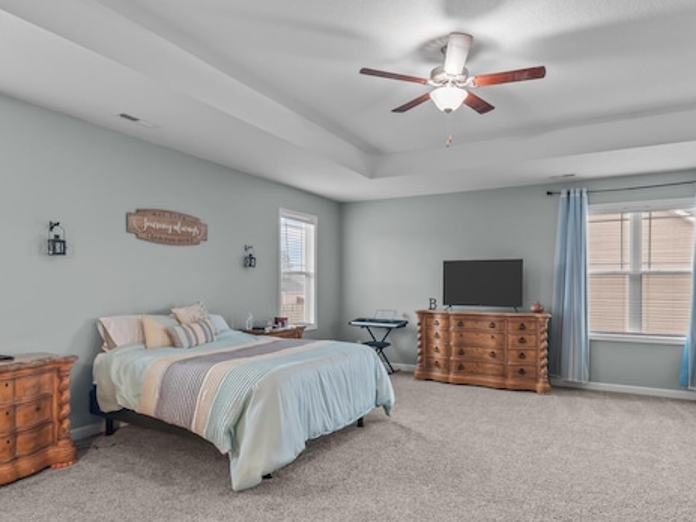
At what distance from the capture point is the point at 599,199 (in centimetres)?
542

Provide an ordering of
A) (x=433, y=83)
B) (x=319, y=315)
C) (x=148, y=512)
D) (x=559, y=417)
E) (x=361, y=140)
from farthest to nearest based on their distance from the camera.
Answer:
(x=319, y=315), (x=361, y=140), (x=559, y=417), (x=433, y=83), (x=148, y=512)

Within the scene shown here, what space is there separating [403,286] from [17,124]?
4.68 meters

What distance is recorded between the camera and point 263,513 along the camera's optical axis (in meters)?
2.51

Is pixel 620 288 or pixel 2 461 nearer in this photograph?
pixel 2 461

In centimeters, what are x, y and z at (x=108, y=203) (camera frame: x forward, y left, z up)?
(417, 203, 48)

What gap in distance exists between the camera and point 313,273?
22.1 ft

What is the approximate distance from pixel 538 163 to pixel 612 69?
4.91 ft

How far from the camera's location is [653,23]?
2724 mm

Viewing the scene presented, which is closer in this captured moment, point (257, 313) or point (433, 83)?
point (433, 83)

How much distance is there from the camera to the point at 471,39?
9.67ft

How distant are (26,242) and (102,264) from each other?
1.96 ft

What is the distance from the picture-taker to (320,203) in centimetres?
689

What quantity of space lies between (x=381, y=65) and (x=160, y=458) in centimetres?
320

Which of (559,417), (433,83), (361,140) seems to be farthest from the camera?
(361,140)

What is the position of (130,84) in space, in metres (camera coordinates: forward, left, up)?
(3.24, 1.43, 1.15)

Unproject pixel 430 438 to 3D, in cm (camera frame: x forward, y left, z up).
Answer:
(367, -67, -143)

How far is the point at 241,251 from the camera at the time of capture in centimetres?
548

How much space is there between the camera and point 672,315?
5028 mm

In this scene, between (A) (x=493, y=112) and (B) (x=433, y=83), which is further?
(A) (x=493, y=112)

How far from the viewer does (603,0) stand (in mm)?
2522

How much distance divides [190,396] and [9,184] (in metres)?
2.03

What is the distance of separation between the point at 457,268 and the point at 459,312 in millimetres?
595
